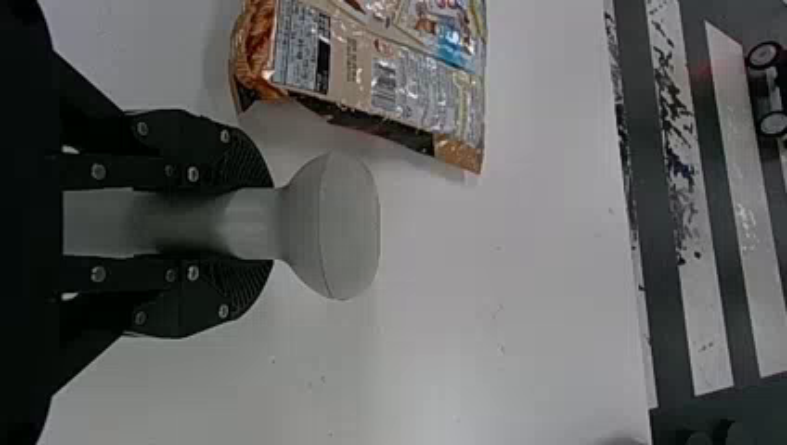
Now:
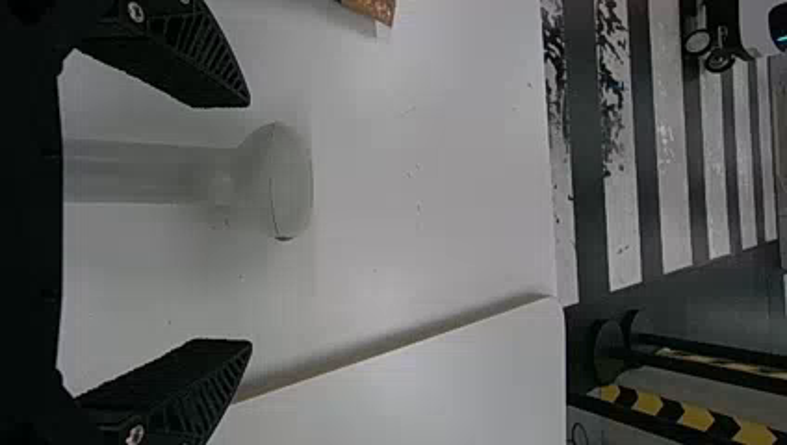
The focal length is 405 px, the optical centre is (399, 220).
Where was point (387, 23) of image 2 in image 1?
[475, 172]
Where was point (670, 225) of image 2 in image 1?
[763, 319]
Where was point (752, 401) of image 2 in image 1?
out of view
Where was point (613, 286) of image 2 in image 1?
[698, 390]
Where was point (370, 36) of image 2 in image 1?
[457, 181]
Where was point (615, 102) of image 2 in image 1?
[685, 186]
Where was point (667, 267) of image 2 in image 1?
[764, 370]
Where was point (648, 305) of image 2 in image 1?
[745, 415]
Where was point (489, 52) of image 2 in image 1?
[570, 183]
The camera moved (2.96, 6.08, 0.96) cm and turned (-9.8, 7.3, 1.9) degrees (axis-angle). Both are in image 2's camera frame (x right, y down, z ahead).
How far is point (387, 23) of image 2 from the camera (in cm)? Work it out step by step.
In image 1: (475, 172)
Lens distortion: small
Without the rotation = (475, 172) rotated by (9.8, -7.3, -1.9) degrees = (421, 99)
Disparity in y = 99 − 23 = 76 px
Pixels from centre = 99 − 220 = -121 px
Depth = (focal length × move down − pixels from centre × move ahead) / disparity = (405 × 6.08 − (-121) × 0.96) / 76 = (2462.4 − (-116.16)) / 76 = 2578.56 / 76 = 33.9 cm
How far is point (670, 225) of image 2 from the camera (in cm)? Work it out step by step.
In image 1: (763, 319)
Lens distortion: small
Without the rotation = (763, 319) rotated by (9.8, -7.3, -1.9) degrees = (674, 232)
Disparity in y = 232 − 225 = 7 px, too small to triangulate
Depth ≈ 269.1 cm
